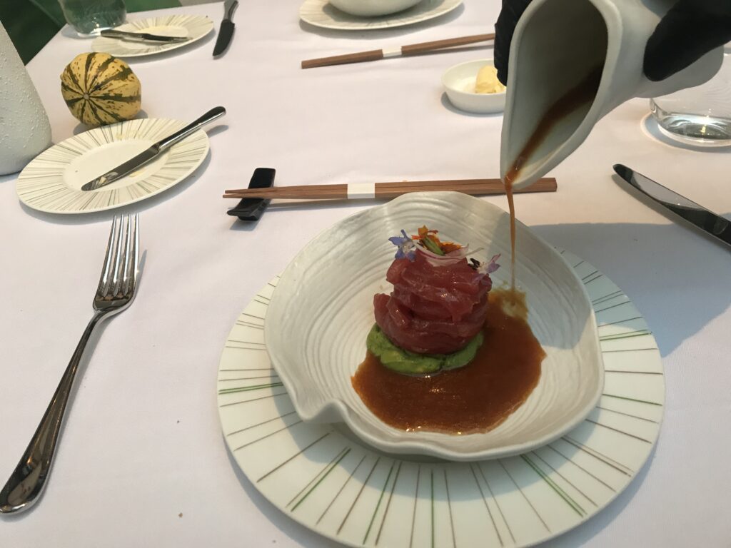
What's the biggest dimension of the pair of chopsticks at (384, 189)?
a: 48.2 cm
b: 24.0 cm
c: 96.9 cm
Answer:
b
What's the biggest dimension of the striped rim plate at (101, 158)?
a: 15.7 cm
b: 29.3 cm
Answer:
a
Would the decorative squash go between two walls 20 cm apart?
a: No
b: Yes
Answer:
b
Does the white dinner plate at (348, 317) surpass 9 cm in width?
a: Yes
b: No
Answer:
a
